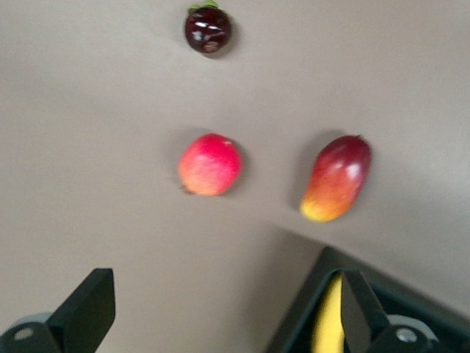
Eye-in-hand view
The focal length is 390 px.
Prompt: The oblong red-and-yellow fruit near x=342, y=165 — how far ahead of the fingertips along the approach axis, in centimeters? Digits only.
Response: 30.5

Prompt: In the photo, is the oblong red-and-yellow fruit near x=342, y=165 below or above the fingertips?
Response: above

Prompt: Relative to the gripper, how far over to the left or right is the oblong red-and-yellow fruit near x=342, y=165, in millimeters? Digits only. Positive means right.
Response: 120

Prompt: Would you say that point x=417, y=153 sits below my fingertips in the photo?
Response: no

